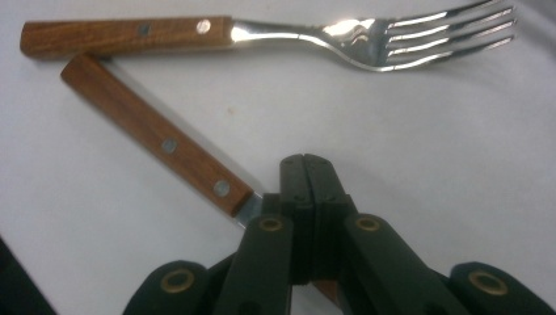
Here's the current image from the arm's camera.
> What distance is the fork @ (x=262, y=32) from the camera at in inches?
4.7 in
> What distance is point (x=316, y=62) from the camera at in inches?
4.9 in
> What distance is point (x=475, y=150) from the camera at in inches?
4.3 in
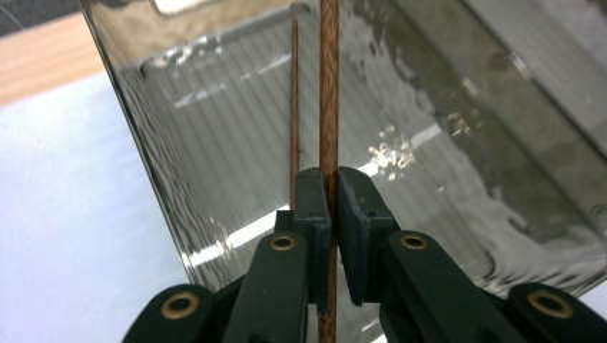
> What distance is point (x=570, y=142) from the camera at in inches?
5.8 in
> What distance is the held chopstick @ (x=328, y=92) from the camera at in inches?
3.4 in
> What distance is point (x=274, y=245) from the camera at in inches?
2.6 in
